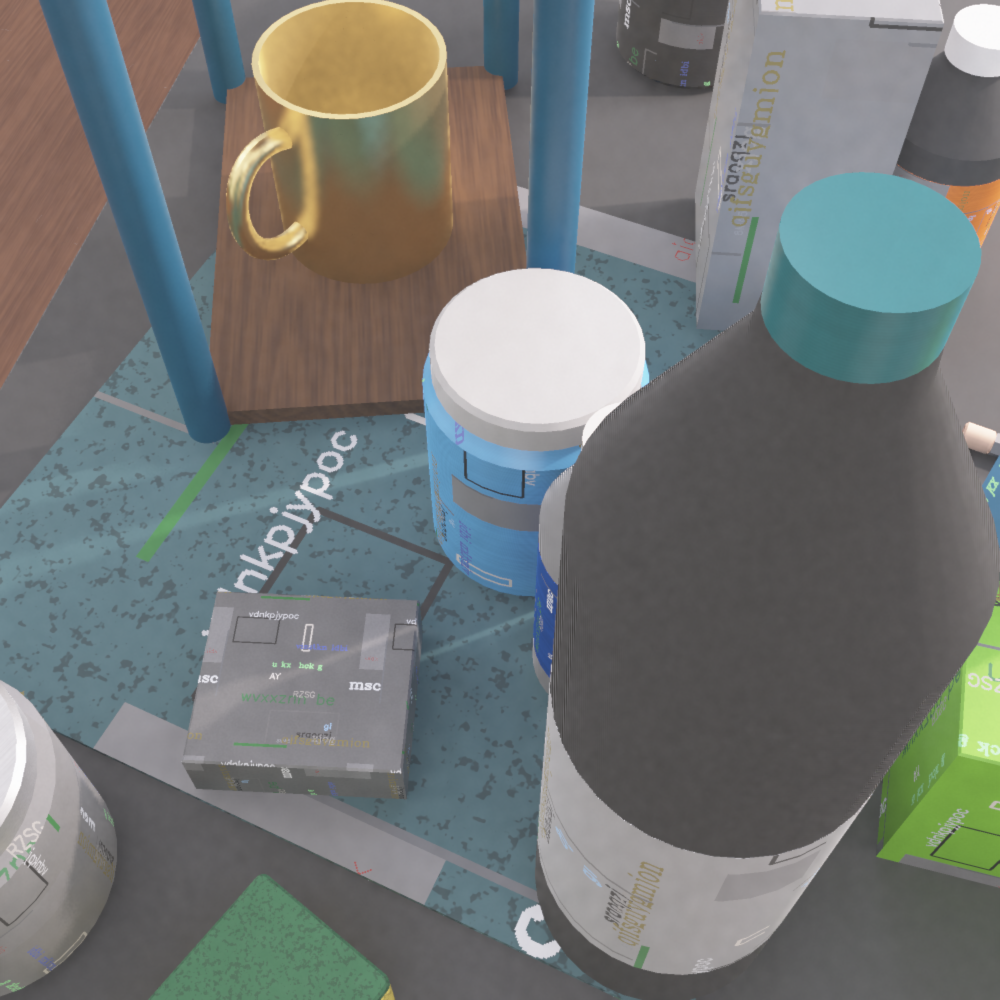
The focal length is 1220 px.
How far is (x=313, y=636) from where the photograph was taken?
46.4 cm

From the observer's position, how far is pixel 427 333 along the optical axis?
0.57m

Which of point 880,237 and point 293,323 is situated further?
point 293,323

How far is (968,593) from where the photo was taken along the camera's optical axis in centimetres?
22.5

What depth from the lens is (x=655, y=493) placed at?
0.727 feet

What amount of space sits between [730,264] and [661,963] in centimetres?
31.1

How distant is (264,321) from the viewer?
57.8 centimetres

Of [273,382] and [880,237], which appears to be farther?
[273,382]

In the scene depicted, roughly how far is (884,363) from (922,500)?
34 mm

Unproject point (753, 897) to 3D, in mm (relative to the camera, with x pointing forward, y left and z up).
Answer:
(317, -66, -104)

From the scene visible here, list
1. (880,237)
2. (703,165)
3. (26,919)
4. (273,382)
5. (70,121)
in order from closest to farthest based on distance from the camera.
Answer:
(880,237), (26,919), (273,382), (703,165), (70,121)

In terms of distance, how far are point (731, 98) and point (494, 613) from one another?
23.8 cm

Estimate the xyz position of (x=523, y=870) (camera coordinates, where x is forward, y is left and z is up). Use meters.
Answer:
(0.441, -0.009, -0.134)

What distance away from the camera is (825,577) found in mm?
209

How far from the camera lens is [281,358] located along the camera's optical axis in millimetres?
565

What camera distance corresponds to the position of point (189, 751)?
0.44m

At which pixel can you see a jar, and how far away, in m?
(517,408), 0.415 m

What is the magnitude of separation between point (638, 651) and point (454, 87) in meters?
0.52
